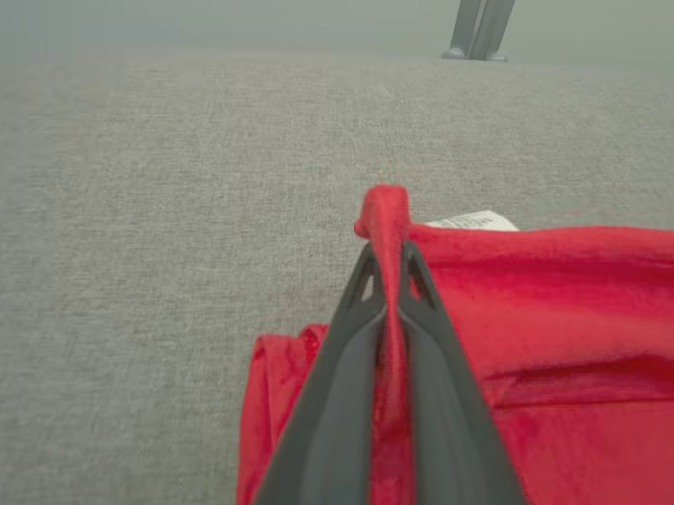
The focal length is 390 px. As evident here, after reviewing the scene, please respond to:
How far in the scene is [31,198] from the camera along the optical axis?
17.8cm

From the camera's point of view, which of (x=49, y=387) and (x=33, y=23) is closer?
(x=49, y=387)

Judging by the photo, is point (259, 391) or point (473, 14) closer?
point (259, 391)

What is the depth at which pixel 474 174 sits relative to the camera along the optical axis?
0.186 meters

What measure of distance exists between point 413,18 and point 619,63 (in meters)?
0.355

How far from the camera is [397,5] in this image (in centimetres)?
50.8

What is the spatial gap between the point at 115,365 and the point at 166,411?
0.025m

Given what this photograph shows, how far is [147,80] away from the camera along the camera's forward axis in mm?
239

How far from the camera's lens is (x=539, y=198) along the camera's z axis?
0.579 ft

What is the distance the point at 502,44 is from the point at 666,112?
0.381 metres

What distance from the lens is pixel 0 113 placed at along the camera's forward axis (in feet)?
0.725

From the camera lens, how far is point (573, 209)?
17.2cm

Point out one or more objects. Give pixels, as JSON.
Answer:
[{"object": "red fabric", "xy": [385, 220]}]

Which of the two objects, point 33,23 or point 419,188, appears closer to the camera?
point 419,188

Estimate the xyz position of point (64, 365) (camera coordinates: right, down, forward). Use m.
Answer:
(-0.088, 0.037, 0.133)

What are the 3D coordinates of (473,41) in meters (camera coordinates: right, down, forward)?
(0.208, -0.326, 0.545)

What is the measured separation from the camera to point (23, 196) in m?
0.180

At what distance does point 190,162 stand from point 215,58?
4.51 inches
